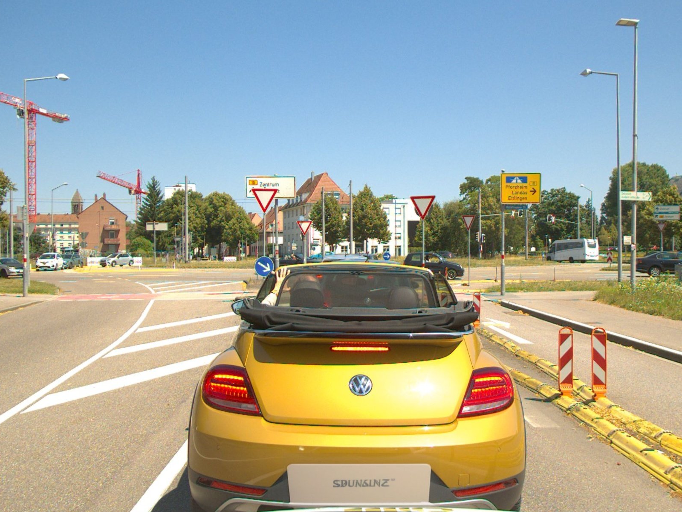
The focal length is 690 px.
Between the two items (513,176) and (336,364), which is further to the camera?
(513,176)

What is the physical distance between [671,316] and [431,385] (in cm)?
1367

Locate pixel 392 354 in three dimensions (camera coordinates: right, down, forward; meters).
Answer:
(0.26, 0.47, 3.42)

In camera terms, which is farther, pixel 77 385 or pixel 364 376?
pixel 77 385

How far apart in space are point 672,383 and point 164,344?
7985 millimetres

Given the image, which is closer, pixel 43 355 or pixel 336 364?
pixel 336 364

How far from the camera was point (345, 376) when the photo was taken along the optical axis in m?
3.32

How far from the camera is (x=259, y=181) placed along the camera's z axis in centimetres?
2543

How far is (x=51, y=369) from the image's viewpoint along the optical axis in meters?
9.58

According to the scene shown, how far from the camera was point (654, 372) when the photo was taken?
9083 mm

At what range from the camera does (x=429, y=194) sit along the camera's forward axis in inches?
848

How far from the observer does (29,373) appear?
31.1 ft

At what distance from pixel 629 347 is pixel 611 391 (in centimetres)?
436

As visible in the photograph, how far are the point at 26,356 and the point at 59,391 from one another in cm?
364

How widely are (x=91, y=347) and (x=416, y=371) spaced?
9.74 m

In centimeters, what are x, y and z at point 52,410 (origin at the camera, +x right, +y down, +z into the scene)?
(-291, 148, 704)

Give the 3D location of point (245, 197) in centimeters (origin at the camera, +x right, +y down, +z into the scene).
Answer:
(-342, -200, 2489)

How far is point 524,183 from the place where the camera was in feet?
83.8

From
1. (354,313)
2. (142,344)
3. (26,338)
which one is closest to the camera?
(354,313)

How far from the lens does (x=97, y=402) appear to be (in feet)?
24.1

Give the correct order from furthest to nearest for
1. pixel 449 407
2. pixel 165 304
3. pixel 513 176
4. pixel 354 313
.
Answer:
1. pixel 513 176
2. pixel 165 304
3. pixel 354 313
4. pixel 449 407

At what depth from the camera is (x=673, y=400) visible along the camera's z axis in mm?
7327

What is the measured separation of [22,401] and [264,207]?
46.5ft
